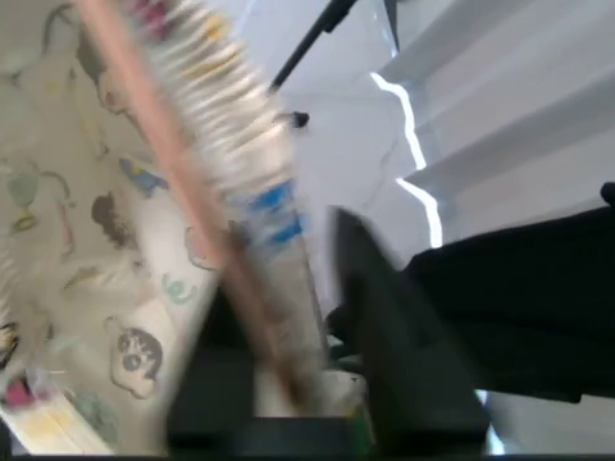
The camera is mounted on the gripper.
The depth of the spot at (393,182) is 4.9 ft.
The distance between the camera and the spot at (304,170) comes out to 4.4 ft.
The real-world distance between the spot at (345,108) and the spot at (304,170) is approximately 1.0 ft.
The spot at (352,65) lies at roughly 5.0 ft from the camera.
